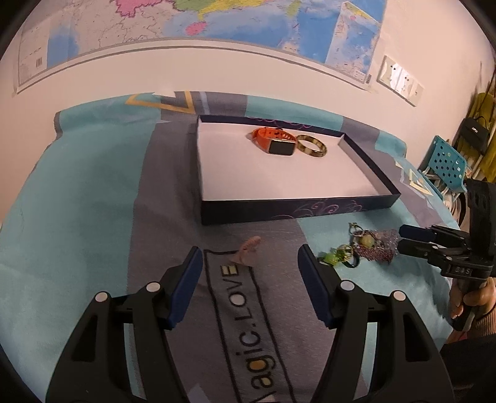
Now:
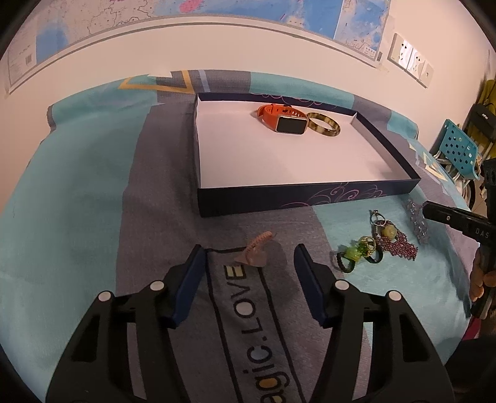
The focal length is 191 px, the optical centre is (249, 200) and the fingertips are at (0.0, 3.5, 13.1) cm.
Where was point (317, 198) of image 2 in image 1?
[301, 211]
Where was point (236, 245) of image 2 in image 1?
[231, 249]
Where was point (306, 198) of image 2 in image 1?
[291, 211]
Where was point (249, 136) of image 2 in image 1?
[244, 156]
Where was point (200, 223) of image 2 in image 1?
[201, 230]
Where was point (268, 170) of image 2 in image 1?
[260, 187]
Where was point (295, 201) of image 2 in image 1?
[282, 214]
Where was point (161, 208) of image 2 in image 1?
[168, 217]
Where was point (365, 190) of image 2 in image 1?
[345, 205]
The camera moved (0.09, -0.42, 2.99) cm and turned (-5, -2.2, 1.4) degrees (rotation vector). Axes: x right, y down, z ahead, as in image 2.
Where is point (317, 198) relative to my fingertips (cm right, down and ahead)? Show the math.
Same point in image 1: (301, 211)
Lens distortion: small
Corrected for the turn = (301, 211) rotated by (5, 2.2, -1.4) degrees = (309, 193)
Parallax in x = 309 − 317 = -8 px, too small to triangulate
Depth ≈ 15.9 cm
Right of the camera ≈ 5.9 cm
Down from the camera ≈ -0.2 cm
Offset = (right, down, depth) − fingertips = (5.9, -0.2, 15.9) − (0.0, 3.5, 13.1) = (5.9, -3.7, 2.8) cm
Would closing now pinch that exact spot? no
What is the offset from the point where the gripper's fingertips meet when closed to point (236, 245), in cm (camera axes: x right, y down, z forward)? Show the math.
Same point in image 1: (231, 249)
Lens distortion: small
Corrected for the turn = (231, 249) rotated by (5, 2.2, -1.4) degrees = (240, 232)
Parallax in y = 232 − 245 = -13 px
Pixels from centre = 232 − 200 = 32 px
Depth = (focal length × move down − pixels from centre × move ahead) ÷ parallax = (191 × (-0.42) − 32 × 2.99) ÷ (-13) = (-80.22 − 95.68) ÷ (-13) = -175.9 ÷ (-13) = 13.5 cm
Right of the camera = (x − centre x) × depth ÷ focal length = (236 − 249) × 13.5 ÷ 191 = -0.9 cm
Down from the camera = (y − centre y) × depth ÷ focal length = (245 − 200) × 13.5 ÷ 191 = 3.2 cm
Offset = (right, down, depth) − fingertips = (-0.9, 3.2, 13.5) − (0.0, 3.5, 13.1) = (-0.9, -0.3, 0.4) cm
Would closing now pinch that exact spot? yes
